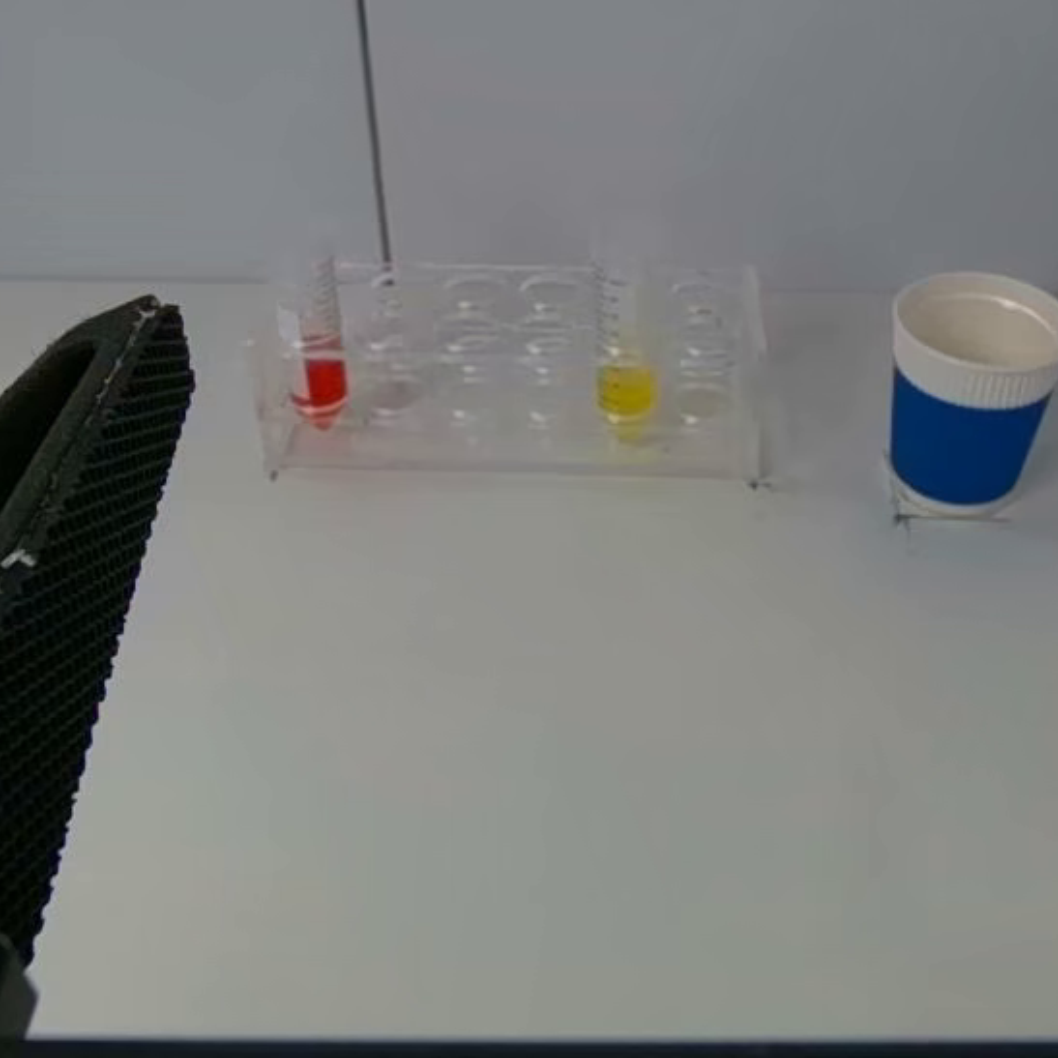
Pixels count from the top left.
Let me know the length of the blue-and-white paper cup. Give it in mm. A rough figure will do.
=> 105 mm
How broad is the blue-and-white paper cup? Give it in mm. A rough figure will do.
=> 62 mm
